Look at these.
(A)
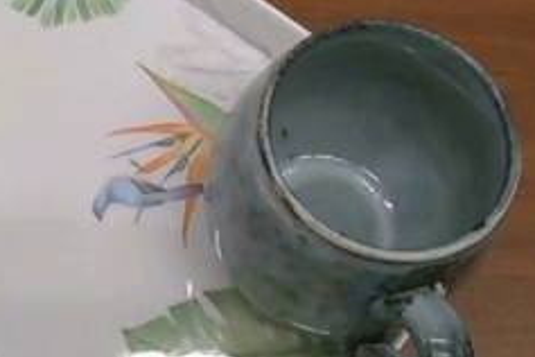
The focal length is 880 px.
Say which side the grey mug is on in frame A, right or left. right
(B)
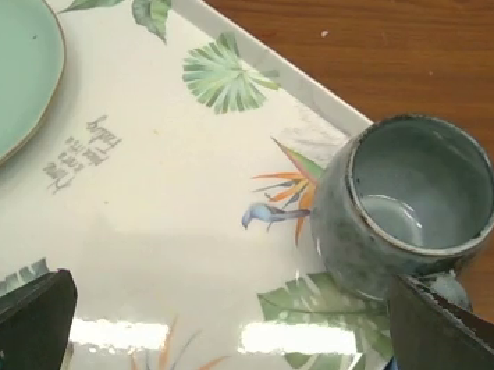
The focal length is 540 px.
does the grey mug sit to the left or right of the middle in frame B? right
